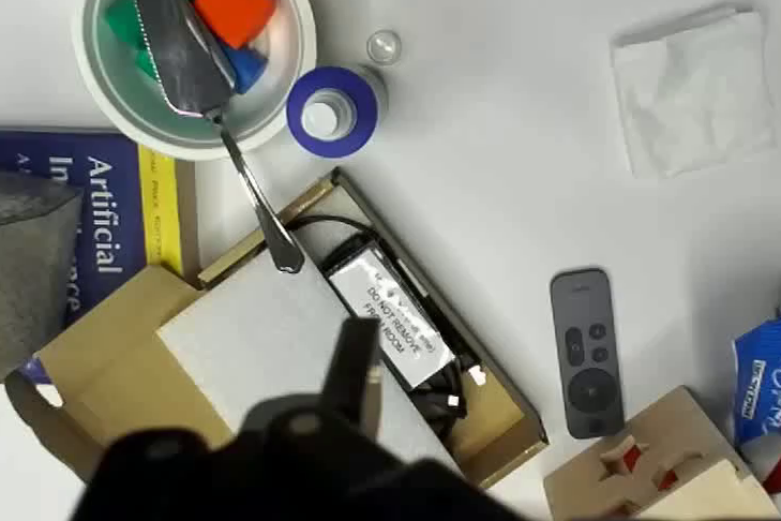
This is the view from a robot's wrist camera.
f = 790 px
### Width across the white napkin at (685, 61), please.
Around 4.2 inches, I'd say.

